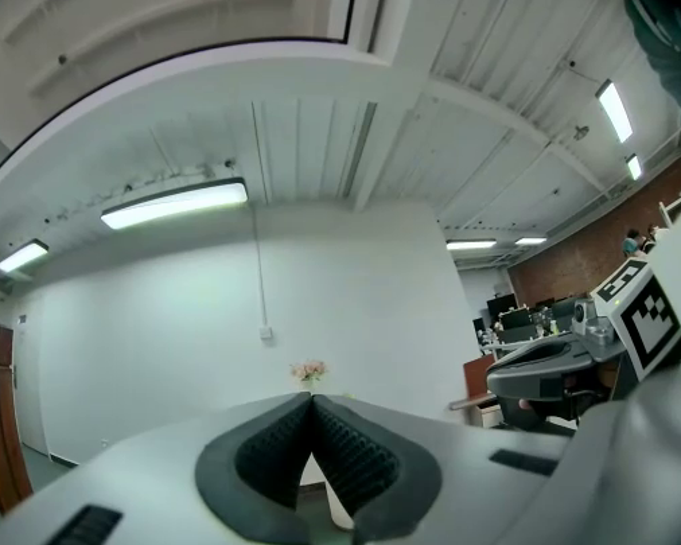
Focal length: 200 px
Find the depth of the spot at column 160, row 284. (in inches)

Close to 57.9 in.

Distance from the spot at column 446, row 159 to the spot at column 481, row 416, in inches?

That's roughly 96.5 in.

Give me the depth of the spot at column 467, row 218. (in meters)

Estimated at 3.257 m.

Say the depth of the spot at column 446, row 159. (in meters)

Approximately 2.020 m.

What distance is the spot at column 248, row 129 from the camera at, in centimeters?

123.6 cm, roughly.

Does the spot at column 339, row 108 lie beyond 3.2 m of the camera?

No

